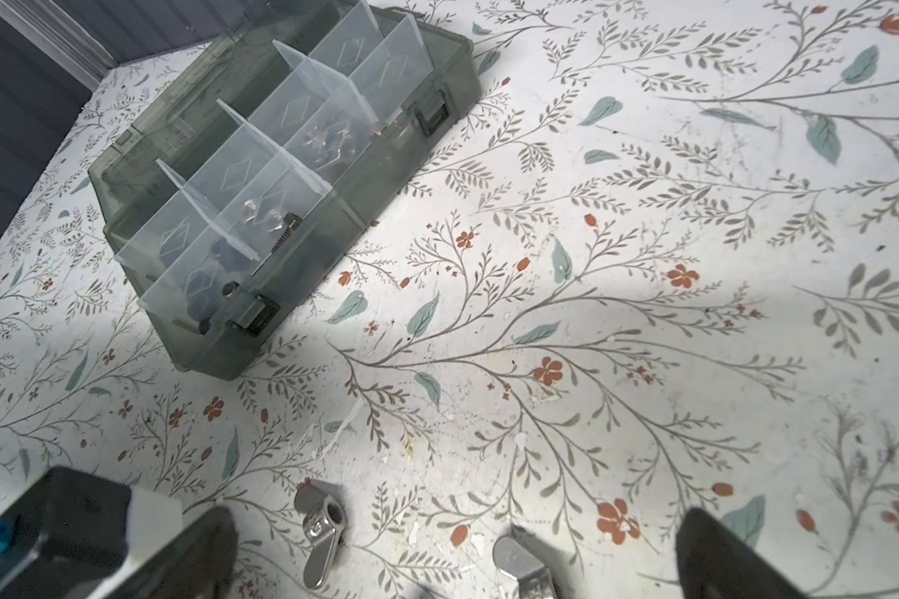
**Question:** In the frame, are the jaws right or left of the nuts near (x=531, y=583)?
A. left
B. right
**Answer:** A

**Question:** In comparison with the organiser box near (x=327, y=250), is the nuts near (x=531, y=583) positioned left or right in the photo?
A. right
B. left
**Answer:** A

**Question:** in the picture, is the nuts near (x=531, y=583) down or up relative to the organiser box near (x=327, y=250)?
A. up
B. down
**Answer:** B

